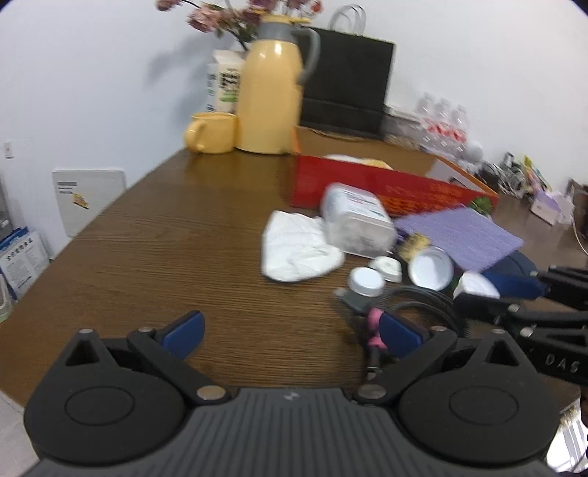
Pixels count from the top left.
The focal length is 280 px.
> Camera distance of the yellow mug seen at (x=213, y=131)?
50.1 cm
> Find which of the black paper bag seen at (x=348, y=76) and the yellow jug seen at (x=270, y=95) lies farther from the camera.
the black paper bag
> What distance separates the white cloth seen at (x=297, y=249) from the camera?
25.3 cm
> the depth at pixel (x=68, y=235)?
96.8 cm
